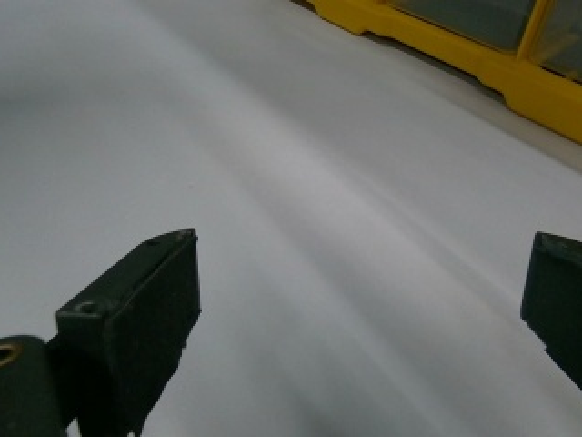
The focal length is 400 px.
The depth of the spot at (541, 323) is 88 mm.
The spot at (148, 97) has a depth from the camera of 273 mm.
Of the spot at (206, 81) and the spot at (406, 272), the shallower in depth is the spot at (406, 272).
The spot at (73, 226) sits 198 mm from the camera.
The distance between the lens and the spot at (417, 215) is 187 mm.
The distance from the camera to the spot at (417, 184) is 201 mm.
